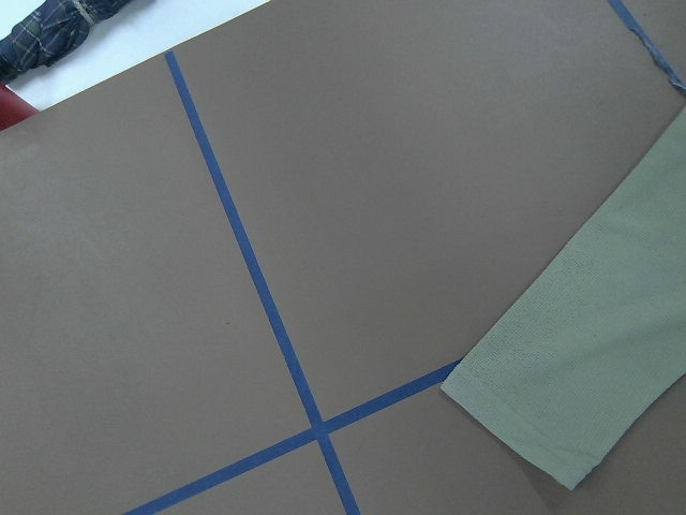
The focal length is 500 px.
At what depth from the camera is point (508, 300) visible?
0.406 metres

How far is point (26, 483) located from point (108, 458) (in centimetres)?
7.7

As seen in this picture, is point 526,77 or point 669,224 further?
point 526,77

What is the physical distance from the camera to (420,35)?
47.2 centimetres

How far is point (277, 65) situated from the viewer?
48.5 centimetres

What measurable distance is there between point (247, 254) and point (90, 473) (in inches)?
8.83

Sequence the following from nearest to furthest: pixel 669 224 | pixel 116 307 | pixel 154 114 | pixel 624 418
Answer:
pixel 624 418 < pixel 669 224 < pixel 116 307 < pixel 154 114

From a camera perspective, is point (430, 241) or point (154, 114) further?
point (154, 114)

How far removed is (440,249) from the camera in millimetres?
422

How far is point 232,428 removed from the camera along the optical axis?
410 mm

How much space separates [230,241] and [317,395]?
156mm

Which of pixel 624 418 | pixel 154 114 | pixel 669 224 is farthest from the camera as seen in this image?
pixel 154 114

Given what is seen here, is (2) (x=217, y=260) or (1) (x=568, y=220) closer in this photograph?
(1) (x=568, y=220)

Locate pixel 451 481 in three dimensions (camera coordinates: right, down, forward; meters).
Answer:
(0.083, 0.168, 0.380)

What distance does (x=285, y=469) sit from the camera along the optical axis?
0.398 metres

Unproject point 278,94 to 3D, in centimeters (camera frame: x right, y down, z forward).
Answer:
(-6.3, -15.8, 47.7)

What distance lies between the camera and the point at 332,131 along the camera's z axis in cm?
46.1

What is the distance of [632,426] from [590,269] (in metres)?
0.122

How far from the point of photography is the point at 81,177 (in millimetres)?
484

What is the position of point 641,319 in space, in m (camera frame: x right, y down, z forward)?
(0.232, 0.046, 0.388)

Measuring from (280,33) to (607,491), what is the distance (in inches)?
19.18

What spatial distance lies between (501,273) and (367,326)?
11.9cm

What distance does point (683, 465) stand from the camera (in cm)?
36.3
